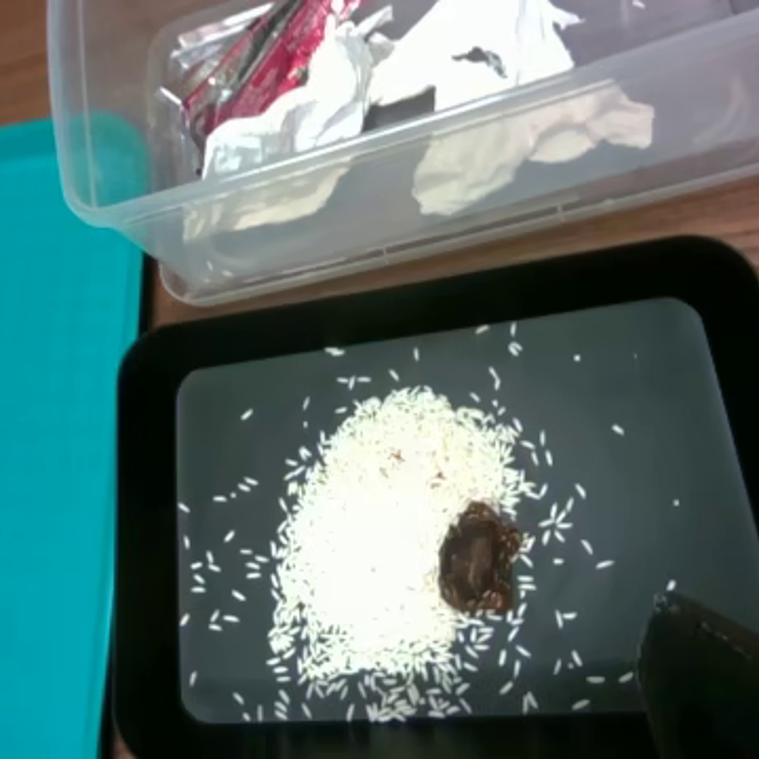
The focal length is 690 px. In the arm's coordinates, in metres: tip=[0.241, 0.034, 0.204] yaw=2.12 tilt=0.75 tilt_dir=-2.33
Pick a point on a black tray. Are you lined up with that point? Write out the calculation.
Black tray: at (633, 294)
Spot straight below the gripper: (430, 595)
Offset right in the image ≈ 0.096 m
Offset up in the image ≈ 0.128 m
Image right, in the arm's axes = (cos(yaw), sin(yaw)) = (cos(2.12), sin(2.12)) = (-0.522, 0.853)
Image up, in the arm's axes = (-sin(yaw), cos(yaw)) = (-0.853, -0.522)
Move = offset right × image right + offset up × image up = 0.096 × (-0.522, 0.853) + 0.128 × (-0.853, -0.522) = (-0.159, 0.015) m
New position = tip + move = (0.241, 0.034) + (-0.159, 0.015) = (0.082, 0.049) m
Length of the move = √((-0.159)² + 0.015²) = 0.160 m
Lined up (within 0.02 m)? 0.160 ≥ 0.02, so no
